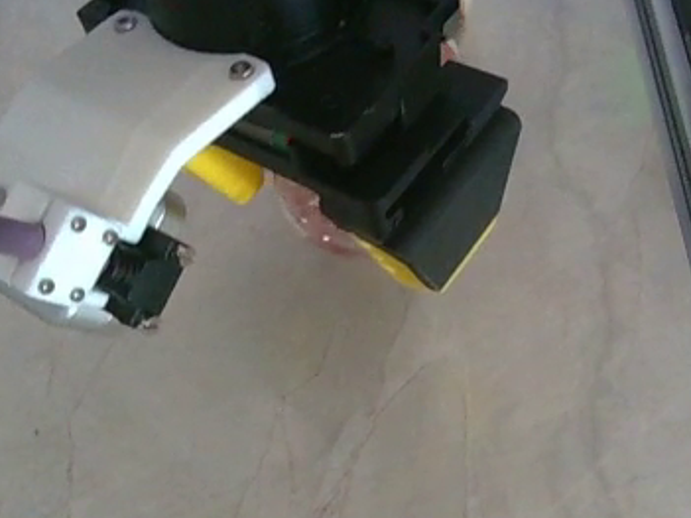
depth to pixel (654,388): 27 centimetres
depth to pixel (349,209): 20 centimetres
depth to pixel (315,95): 19 centimetres
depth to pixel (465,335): 30 centimetres
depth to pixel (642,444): 26 centimetres
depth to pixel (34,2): 48 centimetres
